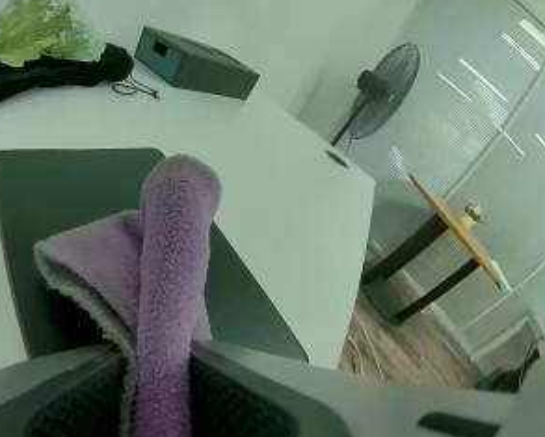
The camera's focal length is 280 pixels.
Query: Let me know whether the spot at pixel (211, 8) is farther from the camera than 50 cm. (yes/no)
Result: Yes.
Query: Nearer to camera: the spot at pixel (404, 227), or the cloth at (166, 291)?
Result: The cloth at (166, 291).
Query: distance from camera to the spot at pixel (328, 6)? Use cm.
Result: 130.6 cm.
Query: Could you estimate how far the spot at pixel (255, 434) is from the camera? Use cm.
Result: 6.9 cm.
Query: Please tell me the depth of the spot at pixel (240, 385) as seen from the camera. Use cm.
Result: 7.6 cm.
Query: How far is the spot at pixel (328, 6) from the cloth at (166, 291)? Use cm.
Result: 166.7 cm.
